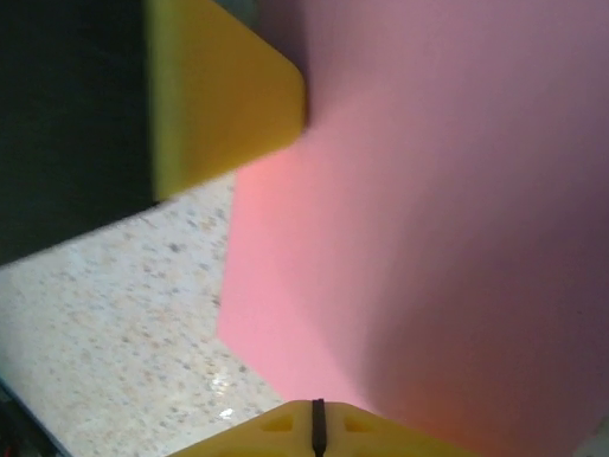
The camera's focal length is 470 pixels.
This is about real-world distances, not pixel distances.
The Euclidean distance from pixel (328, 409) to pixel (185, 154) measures 51 millimetres.
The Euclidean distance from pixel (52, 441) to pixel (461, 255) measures 371 millimetres.
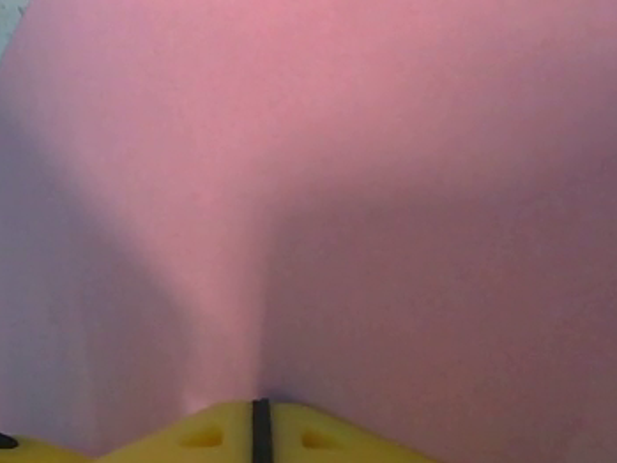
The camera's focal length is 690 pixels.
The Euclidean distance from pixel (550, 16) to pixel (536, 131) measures 10 millimetres.
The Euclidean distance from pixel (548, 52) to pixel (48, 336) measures 105 millimetres.
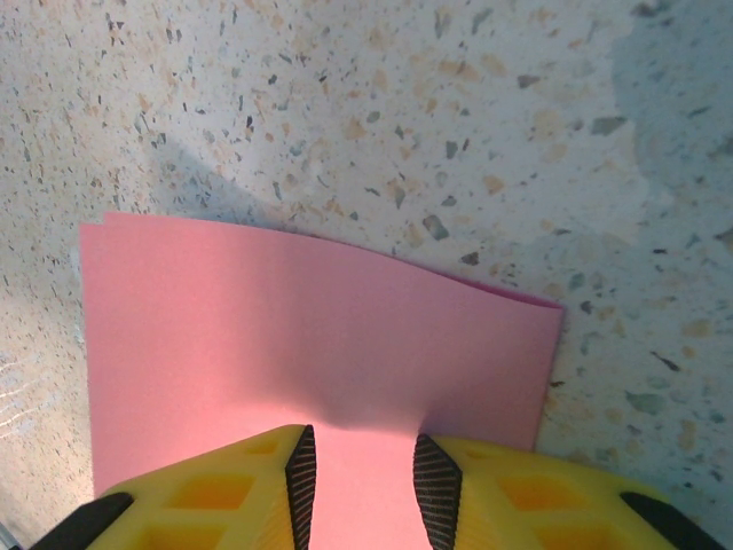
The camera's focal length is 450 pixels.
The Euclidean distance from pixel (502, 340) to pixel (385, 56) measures 49 millimetres.
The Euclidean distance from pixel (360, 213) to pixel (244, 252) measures 31 millimetres.
